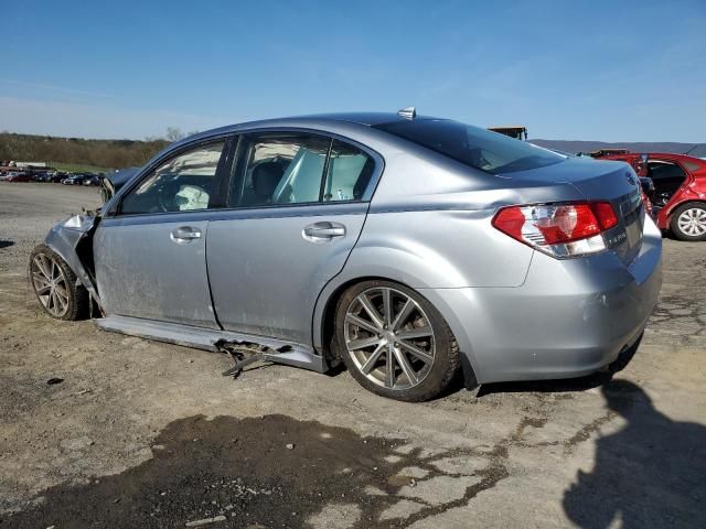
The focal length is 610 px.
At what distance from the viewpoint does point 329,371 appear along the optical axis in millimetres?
3752

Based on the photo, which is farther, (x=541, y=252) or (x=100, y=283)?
(x=100, y=283)

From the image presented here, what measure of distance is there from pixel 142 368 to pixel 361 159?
2.05m

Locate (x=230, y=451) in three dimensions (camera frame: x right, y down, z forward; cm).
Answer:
(-58, 89, 288)

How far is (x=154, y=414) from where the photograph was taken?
3.33 m

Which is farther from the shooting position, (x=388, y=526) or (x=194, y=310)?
(x=194, y=310)

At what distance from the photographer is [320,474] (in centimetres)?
265

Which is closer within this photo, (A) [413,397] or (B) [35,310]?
(A) [413,397]

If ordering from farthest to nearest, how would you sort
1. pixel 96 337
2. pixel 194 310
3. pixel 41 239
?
1. pixel 41 239
2. pixel 96 337
3. pixel 194 310

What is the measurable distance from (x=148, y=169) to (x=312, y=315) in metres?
1.80

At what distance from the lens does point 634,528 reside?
2.16 metres

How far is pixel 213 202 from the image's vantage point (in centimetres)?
389

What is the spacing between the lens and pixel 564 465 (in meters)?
2.62

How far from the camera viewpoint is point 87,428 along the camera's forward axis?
3.19 metres

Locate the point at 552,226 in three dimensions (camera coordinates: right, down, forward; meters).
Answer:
(0.91, -0.17, 2.78)

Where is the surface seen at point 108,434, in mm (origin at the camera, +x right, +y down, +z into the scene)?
(-1250, 872, 3105)

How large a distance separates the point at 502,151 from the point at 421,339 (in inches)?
49.0

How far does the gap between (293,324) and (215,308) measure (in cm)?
61

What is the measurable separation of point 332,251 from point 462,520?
5.07 ft

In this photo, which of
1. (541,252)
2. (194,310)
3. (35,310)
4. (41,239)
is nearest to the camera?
(541,252)

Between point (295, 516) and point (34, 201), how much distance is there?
26.3 meters

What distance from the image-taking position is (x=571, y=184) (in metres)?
2.90

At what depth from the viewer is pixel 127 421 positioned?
3256 millimetres
